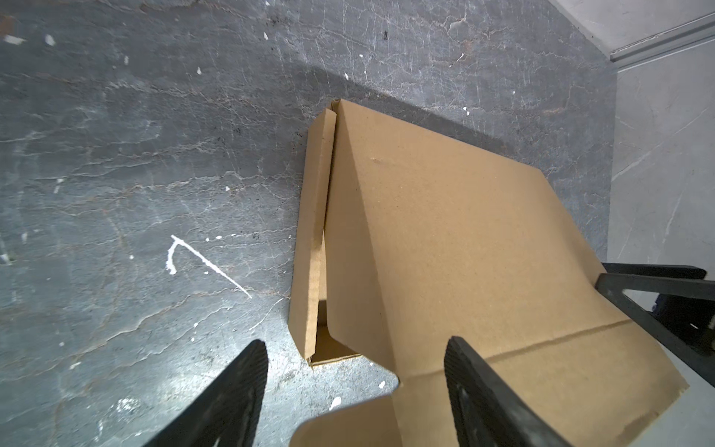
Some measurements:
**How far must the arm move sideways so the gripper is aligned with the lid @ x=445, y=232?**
Roughly 56 mm to the right.

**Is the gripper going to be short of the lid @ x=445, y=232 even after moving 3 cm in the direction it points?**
yes

